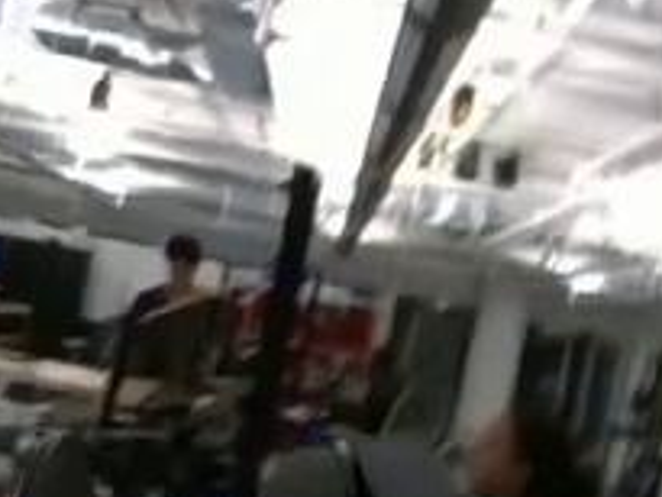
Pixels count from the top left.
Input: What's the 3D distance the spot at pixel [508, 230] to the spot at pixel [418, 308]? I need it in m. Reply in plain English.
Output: Approximately 0.60 m.
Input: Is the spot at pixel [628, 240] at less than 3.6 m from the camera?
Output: No
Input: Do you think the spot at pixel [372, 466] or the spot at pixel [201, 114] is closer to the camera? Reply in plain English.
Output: Pretty sure it's the spot at pixel [372, 466].
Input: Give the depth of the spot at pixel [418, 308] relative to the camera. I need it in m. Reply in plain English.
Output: Estimated at 5.38 m.
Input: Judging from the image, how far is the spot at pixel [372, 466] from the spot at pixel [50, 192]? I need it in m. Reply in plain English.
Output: It's about 5.56 m.
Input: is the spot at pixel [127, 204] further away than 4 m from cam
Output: Yes
